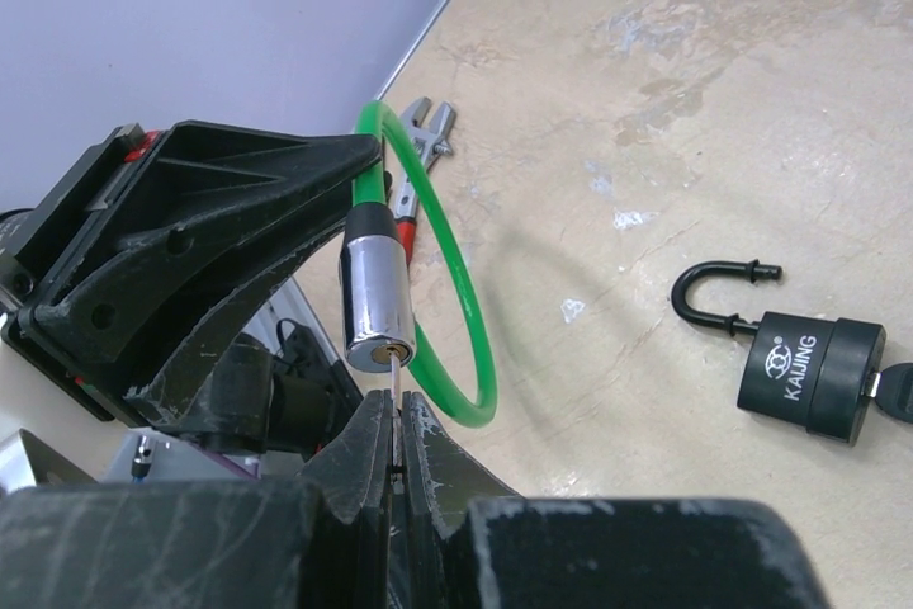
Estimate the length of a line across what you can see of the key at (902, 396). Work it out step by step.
Actual size ≈ 2.4 cm
Edge pixels: (902, 364), (902, 420)
Size in the image = 420 - 364 = 56 px
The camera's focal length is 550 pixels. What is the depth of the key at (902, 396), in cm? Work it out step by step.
Depth = focal length · actual size / size in the image = 550 · 2.4 / 56 = 23.6 cm
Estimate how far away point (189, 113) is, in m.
0.58
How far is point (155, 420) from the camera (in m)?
0.19
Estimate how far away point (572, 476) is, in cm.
34.5
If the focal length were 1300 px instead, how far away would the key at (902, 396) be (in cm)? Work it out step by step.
Depth = focal length · actual size / size in the image = 1300 · 2.4 / 56 = 55.7 cm
